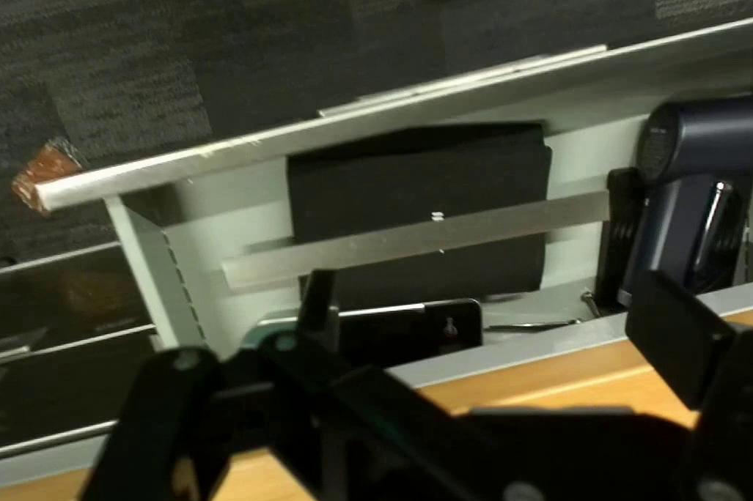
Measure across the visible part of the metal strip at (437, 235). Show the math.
Actual size ≈ 34.3 cm
Edge pixels: (226, 275), (608, 204)
Size in the image = √((608 − 226)² + (275 − 204)²) = 389 px
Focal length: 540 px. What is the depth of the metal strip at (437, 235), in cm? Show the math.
Depth = focal length × actual size ÷ size in the image = 540 × 34.3 ÷ 389 = 47.6 cm
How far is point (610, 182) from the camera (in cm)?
50.1
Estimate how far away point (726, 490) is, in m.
0.068
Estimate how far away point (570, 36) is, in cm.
125.3
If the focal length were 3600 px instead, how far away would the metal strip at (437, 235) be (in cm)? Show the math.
Depth = focal length × actual size ÷ size in the image = 3600 × 34.3 ÷ 389 = 317.4 cm
